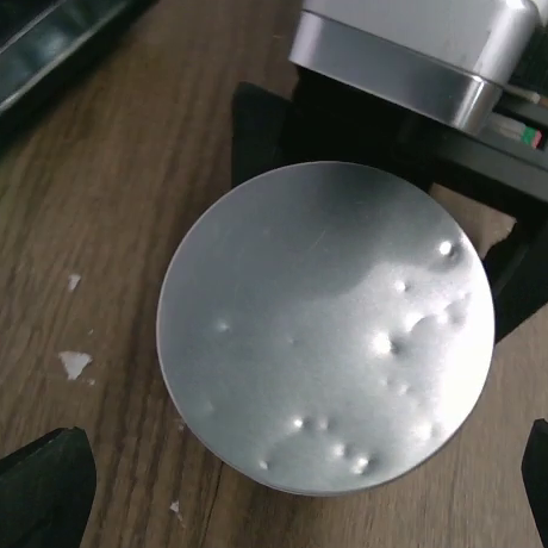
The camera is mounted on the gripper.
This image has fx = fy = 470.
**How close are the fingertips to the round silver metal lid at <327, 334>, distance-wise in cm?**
3.2

